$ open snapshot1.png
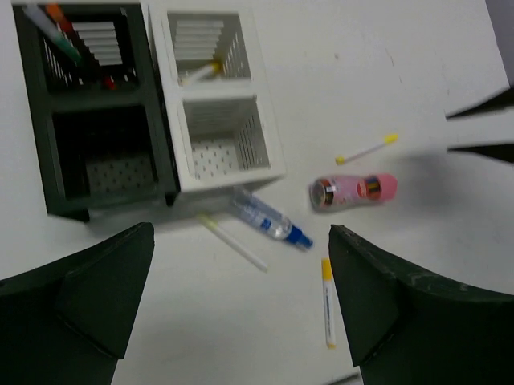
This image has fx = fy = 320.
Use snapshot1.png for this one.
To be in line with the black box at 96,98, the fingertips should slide 13.2 centimetres left.
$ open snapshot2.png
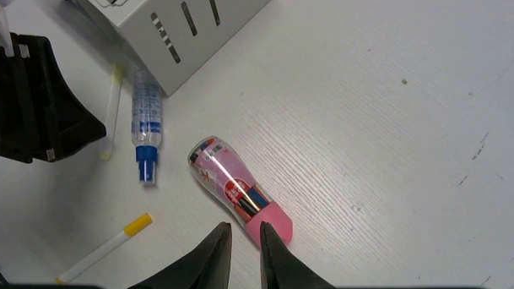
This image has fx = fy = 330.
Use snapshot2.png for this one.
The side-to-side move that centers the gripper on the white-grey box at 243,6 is 1.4 centimetres left.
